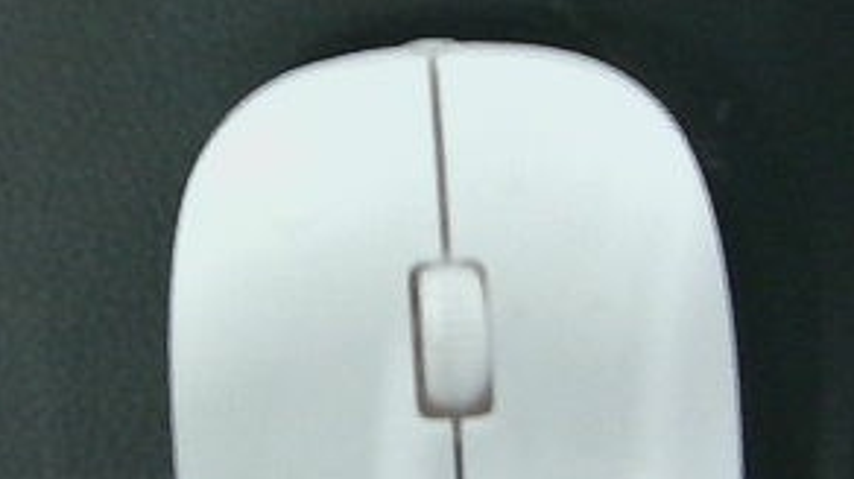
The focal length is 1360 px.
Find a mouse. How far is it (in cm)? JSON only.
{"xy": [460, 416], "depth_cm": 13.7}
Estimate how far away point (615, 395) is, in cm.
13.7
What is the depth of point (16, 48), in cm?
15.0
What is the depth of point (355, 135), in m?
0.14
